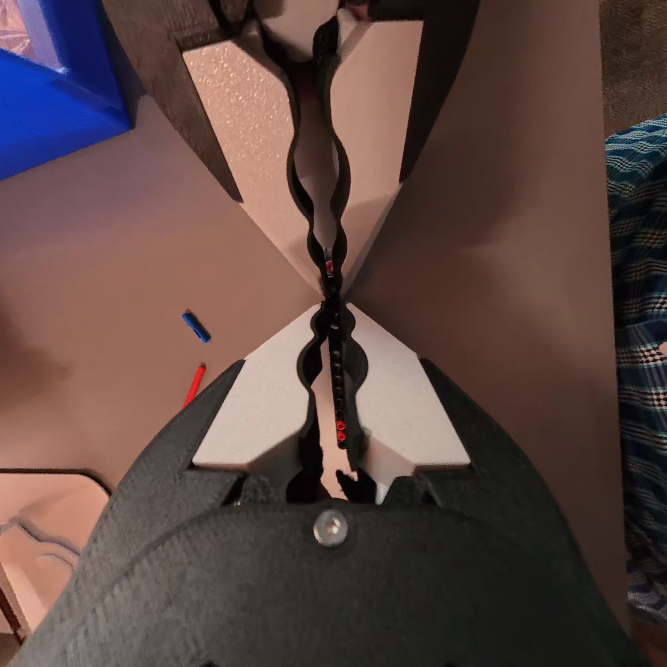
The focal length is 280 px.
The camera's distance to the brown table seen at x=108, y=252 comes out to 19.3 centimetres.
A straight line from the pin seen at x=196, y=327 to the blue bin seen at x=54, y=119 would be 12.6 centimetres long.
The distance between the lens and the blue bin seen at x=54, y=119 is 14.5 centimetres.
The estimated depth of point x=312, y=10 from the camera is 8.1 centimetres.
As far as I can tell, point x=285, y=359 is 9.4 centimetres from the camera.
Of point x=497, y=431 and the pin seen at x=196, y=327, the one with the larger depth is the pin seen at x=196, y=327.
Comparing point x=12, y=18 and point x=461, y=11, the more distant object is point x=12, y=18.
